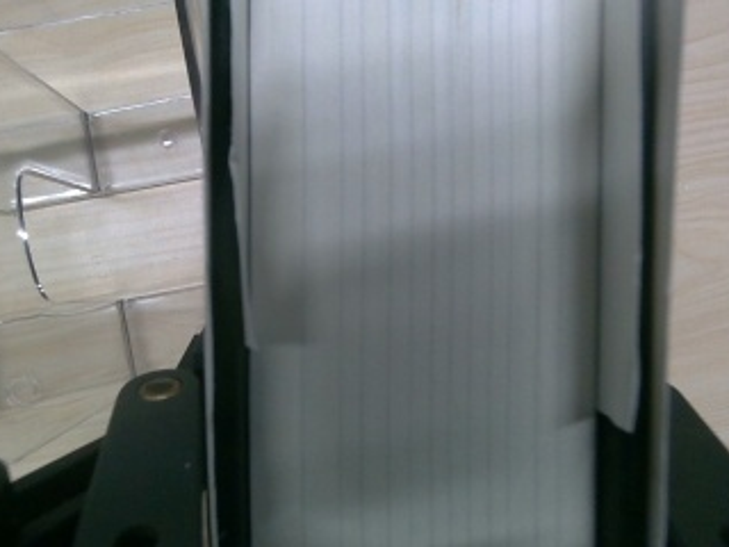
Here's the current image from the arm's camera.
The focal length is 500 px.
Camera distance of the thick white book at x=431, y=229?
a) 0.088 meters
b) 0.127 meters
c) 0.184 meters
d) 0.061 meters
d) 0.061 meters
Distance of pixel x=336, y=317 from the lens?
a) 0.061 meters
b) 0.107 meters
a) 0.061 meters
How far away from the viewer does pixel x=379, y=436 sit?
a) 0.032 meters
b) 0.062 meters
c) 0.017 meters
b) 0.062 meters
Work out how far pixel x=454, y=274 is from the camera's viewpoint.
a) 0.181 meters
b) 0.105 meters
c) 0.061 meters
c) 0.061 meters
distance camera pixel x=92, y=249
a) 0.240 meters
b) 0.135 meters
a) 0.240 meters
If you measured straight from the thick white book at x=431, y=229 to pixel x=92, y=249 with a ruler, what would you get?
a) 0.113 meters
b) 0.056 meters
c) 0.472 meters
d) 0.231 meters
d) 0.231 meters
